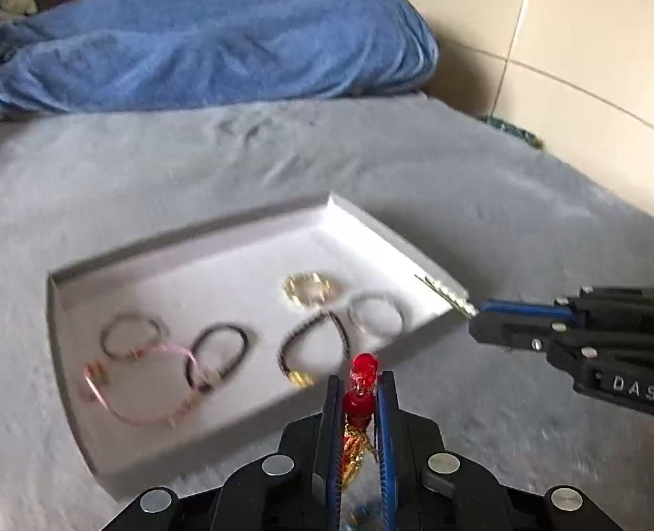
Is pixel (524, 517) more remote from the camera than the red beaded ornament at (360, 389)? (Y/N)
N
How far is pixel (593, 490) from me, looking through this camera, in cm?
That's 19.5 centimeters.
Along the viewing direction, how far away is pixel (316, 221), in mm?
Pixel (316, 221) sits about 421 millimeters away.
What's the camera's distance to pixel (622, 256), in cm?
About 47.7 centimeters.
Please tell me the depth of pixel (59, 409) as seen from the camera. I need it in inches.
Estimated at 8.4 inches.
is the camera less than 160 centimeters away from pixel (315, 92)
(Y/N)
Y
